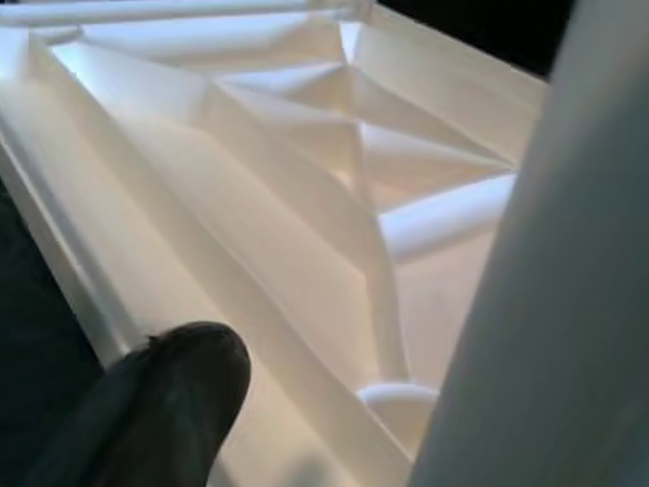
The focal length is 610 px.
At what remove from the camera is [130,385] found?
74 mm

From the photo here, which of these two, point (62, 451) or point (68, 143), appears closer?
point (62, 451)

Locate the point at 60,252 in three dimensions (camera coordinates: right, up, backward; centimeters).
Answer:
(-9.4, -0.4, -22.4)

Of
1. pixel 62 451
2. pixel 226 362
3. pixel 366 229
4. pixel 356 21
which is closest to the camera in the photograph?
pixel 62 451

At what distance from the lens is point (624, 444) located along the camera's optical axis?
0.213ft

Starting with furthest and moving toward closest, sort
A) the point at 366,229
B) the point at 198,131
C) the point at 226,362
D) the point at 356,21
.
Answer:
1. the point at 356,21
2. the point at 198,131
3. the point at 366,229
4. the point at 226,362

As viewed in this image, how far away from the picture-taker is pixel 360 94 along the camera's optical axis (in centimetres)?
42.4

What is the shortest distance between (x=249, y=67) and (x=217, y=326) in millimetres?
391

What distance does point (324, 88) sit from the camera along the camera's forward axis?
43.1 cm

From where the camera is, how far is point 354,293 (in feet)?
0.733

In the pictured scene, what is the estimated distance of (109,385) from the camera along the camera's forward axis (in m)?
0.075

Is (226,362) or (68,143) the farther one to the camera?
(68,143)

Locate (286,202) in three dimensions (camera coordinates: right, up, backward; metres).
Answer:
(-0.017, 0.018, -0.278)

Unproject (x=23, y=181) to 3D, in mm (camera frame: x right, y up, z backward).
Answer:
(-123, 25, -259)

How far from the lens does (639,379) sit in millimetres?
92

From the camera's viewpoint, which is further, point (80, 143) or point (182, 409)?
point (80, 143)

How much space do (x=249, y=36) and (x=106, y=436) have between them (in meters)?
0.446

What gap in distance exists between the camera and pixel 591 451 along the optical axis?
94 mm

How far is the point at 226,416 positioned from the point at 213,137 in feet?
0.843

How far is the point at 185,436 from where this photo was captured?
7.7 centimetres

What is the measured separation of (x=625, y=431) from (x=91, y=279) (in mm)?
179

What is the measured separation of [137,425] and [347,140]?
0.289m
